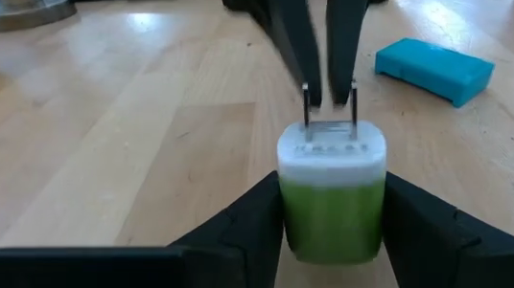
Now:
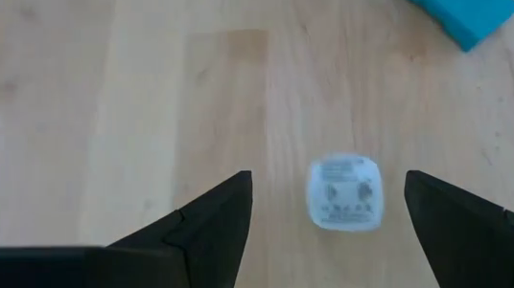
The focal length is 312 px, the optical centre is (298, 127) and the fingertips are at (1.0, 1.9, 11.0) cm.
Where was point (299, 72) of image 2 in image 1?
[287, 127]
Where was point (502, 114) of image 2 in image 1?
out of view
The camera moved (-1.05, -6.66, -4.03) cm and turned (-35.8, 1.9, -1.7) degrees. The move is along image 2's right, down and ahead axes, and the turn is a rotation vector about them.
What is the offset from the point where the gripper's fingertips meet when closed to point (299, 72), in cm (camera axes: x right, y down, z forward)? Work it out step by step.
Same point in image 1: (287, 127)
Lens distortion: small
With the camera's turn undone = (287, 127) rotated by (35.8, -1.9, 1.7) degrees = (276, -99)
Shift in y = -99 - 72 = -171 px
Pixels from centre = -99 - 127 = -226 px
Depth = (focal length · move down - pixels from centre · move ahead) / shift = (312 · (-6.66) - (-226) · (-4.03)) / (-171) = (-2077.92 - 910.78) / (-171) = -2988.7 / (-171) = 17.5 cm
Right of the camera = (x - centre x) · depth / focal length = (299 - 298) · 17.5 / 312 = 0.1 cm
Down from the camera = (y - centre y) · depth / focal length = (72 - 127) · 17.5 / 312 = -3.1 cm
Offset = (right, down, depth) - fingertips = (0.1, -3.1, 17.5) - (1.0, 1.9, 11.0) = (-0.9, -5.0, 6.5) cm
Between the fingers? no
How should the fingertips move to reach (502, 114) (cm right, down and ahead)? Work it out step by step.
Same point in image 1: out of view, so can't triangulate
Depth ≈ 16.8 cm
Right of the camera = (x - centre x) · depth / focal length = (502 - 298) · 16.8 / 312 = 11.0 cm
Down from the camera = (y - centre y) · depth / focal length = (114 - 127) · 16.8 / 312 = -0.7 cm
Offset = (right, down, depth) - fingertips = (11.0, -0.7, 16.8) - (1.0, 1.9, 11.0) = (10.0, -2.6, 5.8) cm
Between the fingers? no
